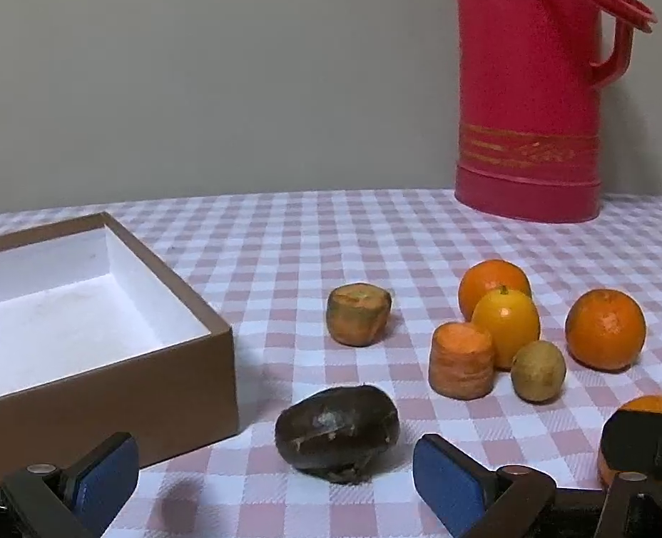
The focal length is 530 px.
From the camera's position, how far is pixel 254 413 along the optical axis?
0.690 ft

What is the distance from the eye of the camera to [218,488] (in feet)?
0.56

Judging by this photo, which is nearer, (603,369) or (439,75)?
(603,369)

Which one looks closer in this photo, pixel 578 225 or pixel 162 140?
pixel 578 225

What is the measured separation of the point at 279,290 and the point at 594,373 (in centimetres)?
18.9

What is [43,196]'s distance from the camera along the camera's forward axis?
0.59 m

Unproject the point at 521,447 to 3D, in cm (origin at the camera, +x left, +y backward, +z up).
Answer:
(-7.5, -18.8, -6.6)

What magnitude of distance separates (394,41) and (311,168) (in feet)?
0.56

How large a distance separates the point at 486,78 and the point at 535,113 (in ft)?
0.18

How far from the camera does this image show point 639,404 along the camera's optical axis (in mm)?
157

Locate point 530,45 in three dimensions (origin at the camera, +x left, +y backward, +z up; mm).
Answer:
(-175, -412, 194)

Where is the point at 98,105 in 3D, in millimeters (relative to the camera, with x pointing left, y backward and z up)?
(263, -554, 194)

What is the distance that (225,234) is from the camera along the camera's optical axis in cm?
43.4

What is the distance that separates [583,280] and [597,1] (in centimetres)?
21.9

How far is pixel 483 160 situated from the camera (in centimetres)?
47.8

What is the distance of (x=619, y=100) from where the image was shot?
0.56 m

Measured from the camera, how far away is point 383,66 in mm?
552

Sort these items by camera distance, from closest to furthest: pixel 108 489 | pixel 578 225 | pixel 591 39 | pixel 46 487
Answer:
pixel 46 487 → pixel 108 489 → pixel 591 39 → pixel 578 225

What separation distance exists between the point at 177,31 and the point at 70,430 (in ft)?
1.64

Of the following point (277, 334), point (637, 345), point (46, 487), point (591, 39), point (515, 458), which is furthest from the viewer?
point (591, 39)

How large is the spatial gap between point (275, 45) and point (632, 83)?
0.43 meters

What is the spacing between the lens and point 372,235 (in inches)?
16.73

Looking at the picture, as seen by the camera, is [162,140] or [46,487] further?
[162,140]
